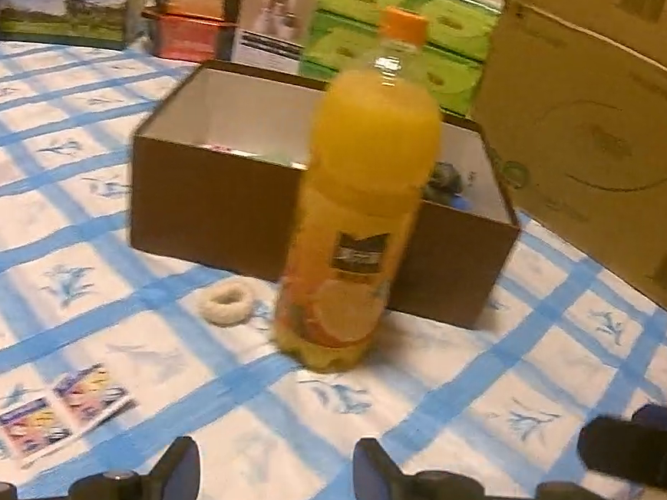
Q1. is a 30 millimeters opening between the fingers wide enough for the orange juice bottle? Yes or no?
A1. No.

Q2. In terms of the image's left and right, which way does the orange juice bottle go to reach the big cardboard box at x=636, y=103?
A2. Right.

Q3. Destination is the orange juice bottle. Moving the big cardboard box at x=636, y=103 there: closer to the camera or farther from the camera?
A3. Closer.

